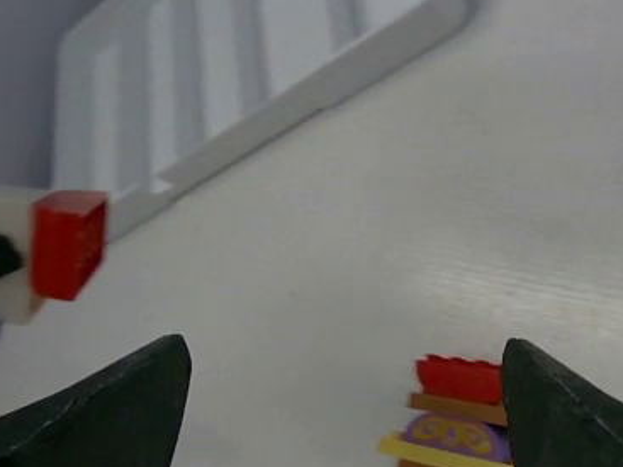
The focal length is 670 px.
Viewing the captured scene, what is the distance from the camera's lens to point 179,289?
595 mm

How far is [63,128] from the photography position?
0.74 meters

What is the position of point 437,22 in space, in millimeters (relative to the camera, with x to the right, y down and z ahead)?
(87, -144, 457)

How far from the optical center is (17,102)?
0.82 metres

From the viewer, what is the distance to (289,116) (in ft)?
1.77

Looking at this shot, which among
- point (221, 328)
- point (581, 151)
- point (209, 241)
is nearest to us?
point (581, 151)

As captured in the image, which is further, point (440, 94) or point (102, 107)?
point (102, 107)

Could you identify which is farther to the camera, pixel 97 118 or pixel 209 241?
pixel 97 118

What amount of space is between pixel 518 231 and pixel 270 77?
284 mm

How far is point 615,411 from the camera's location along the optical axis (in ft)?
0.31

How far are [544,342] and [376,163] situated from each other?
0.606 feet

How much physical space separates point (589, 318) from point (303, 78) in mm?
269

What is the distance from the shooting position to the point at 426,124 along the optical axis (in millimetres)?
464

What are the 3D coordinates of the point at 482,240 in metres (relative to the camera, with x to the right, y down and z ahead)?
(0.107, 0.004, 0.409)

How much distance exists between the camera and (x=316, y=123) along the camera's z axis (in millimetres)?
538

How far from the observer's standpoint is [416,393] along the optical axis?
0.38 m

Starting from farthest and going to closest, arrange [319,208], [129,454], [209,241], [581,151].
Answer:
[209,241], [319,208], [581,151], [129,454]

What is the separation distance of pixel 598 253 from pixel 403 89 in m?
0.20

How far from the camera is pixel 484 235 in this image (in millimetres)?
409

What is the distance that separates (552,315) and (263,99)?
324 mm

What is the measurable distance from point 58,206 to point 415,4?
293mm

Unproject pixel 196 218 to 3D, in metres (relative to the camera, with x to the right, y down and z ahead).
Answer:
(-0.102, -0.013, 0.606)

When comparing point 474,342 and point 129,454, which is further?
point 474,342
